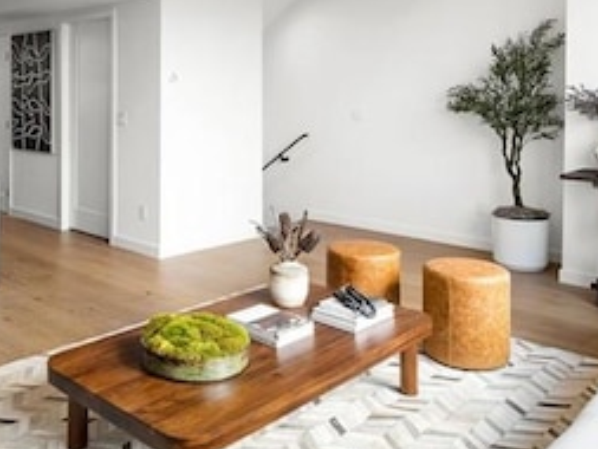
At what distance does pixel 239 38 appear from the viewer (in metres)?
6.04

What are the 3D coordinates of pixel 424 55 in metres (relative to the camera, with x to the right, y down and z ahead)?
(1.13, -1.58, 6.40)

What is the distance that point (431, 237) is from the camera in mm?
6655

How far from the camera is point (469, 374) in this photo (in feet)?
11.8

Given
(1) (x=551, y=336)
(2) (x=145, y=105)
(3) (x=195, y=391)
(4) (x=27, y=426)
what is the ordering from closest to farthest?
1. (3) (x=195, y=391)
2. (4) (x=27, y=426)
3. (1) (x=551, y=336)
4. (2) (x=145, y=105)

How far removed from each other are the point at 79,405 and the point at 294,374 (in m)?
0.80

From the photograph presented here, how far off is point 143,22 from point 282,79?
7.50 feet

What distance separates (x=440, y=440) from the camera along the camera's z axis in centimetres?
296

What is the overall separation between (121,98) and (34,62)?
150 cm

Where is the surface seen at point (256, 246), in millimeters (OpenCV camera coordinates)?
(-399, 167, 6121)

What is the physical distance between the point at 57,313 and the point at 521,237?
11.6ft

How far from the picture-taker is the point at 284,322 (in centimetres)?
291

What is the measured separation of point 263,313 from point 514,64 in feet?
11.9

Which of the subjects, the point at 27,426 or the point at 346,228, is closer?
the point at 27,426

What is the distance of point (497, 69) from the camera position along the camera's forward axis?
577cm

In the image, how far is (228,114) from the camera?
6061mm

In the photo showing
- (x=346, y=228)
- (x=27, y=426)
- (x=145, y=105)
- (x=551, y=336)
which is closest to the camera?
(x=27, y=426)

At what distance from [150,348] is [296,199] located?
5.19m

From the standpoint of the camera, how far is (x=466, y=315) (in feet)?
11.8

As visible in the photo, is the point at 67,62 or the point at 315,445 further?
the point at 67,62

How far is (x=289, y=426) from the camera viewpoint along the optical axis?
2976 millimetres

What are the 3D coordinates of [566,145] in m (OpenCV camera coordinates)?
(1.89, -0.61, 5.27)

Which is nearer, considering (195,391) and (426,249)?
(195,391)
